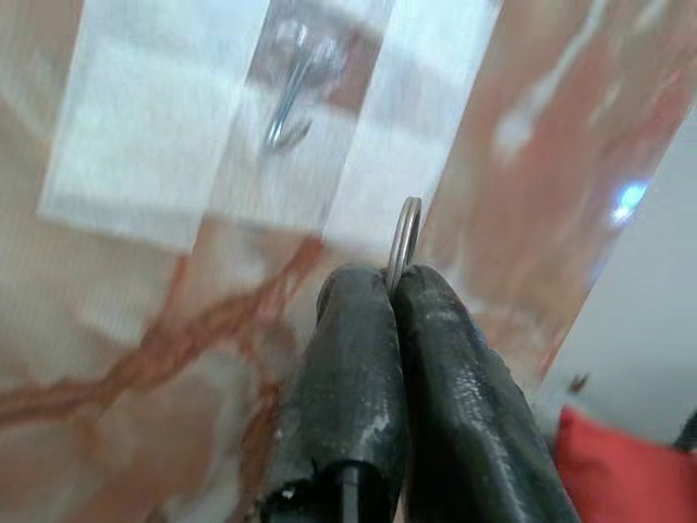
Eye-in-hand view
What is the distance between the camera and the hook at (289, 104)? 0.110 metres.
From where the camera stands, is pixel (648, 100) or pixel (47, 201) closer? Pixel (47, 201).
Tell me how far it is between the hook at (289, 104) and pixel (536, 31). 0.095 metres.
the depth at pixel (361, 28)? 0.114 metres.
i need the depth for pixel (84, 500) 0.116 metres.
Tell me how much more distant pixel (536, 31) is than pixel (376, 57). 0.029 metres.
